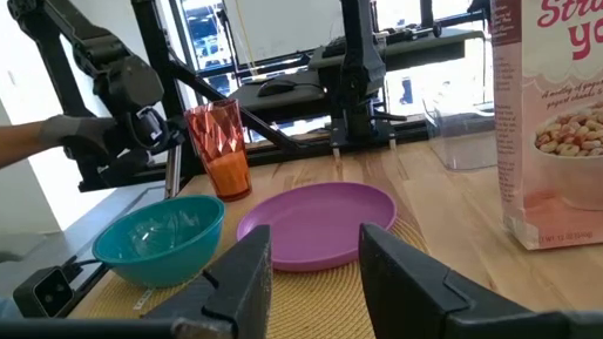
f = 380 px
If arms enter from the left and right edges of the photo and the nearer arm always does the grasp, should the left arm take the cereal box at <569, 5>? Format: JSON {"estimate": "no"}
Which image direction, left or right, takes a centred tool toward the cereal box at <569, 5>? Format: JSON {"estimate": "right"}
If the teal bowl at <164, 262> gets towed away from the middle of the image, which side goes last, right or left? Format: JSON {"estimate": "right"}
